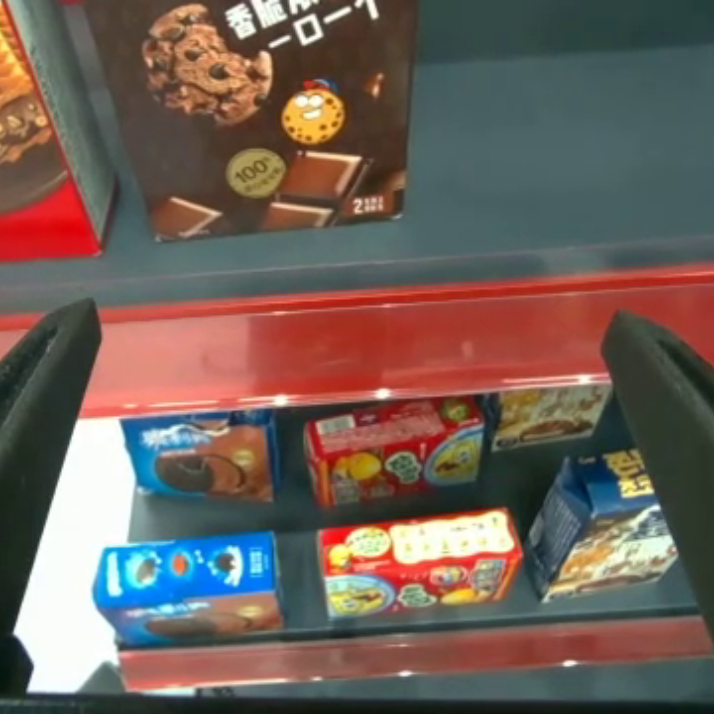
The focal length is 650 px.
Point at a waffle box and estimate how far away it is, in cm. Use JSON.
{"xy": [262, 82], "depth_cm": 18.7}
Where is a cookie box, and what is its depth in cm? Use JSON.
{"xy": [415, 564], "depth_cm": 46.7}
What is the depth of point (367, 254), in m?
0.215
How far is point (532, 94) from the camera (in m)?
0.278
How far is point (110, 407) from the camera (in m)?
0.222
